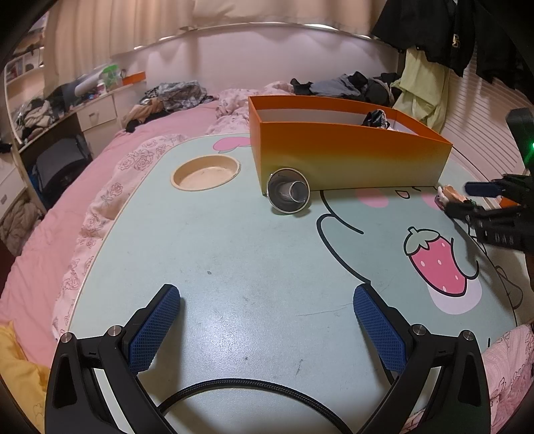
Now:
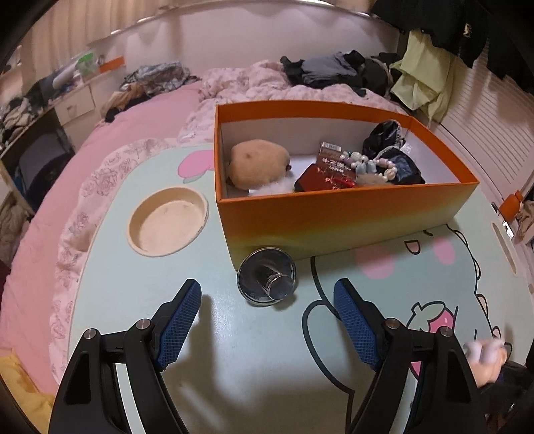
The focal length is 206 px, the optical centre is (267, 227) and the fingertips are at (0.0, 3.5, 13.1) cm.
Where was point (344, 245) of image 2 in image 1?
[347, 183]
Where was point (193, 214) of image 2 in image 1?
[226, 174]
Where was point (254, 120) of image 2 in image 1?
[277, 109]
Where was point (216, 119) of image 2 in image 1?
[253, 103]
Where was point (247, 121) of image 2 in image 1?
[272, 109]
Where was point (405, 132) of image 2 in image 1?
[392, 122]
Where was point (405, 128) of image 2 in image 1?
[392, 119]
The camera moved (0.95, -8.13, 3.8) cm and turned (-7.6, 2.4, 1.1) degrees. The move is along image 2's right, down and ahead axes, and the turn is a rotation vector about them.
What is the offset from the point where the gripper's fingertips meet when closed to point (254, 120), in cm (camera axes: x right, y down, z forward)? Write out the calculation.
In image 1: (277, 109)
Lens distortion: too large to triangulate
Depth by eye ~ 17.3 cm
Right of the camera ~ -1.2 cm
Down from the camera ~ -9.9 cm
From the fingertips = (right, down, depth) - fingertips = (-1.2, -9.9, 17.3) - (0.0, 3.5, 13.1) = (-1.2, -13.4, 4.2) cm
Between the fingers? no
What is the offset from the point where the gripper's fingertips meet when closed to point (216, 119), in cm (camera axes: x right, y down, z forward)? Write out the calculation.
In image 1: (253, 103)
Lens distortion: too large to triangulate
Depth by eye ~ 13.7 cm
Right of the camera ~ -3.8 cm
Down from the camera ~ -8.1 cm
From the fingertips = (right, down, depth) - fingertips = (-3.8, -8.1, 13.7) - (0.0, 3.5, 13.1) = (-3.8, -11.6, 0.6) cm
Between the fingers? no
